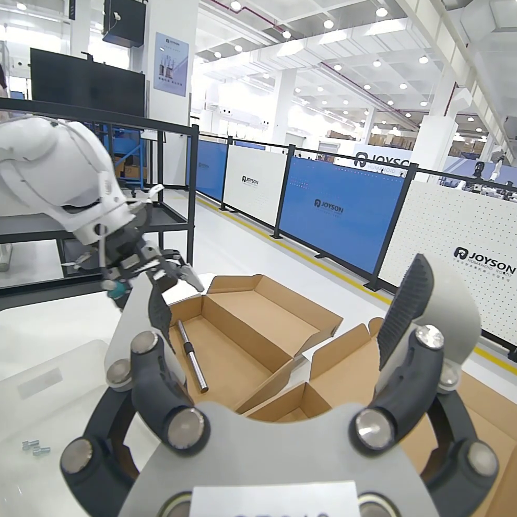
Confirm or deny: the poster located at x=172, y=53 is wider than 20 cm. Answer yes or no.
Yes.

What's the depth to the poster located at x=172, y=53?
The distance between the lens and the poster located at x=172, y=53 is 250.6 cm.

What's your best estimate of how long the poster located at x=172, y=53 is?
At full length, the poster located at x=172, y=53 measures close to 54.6 cm.

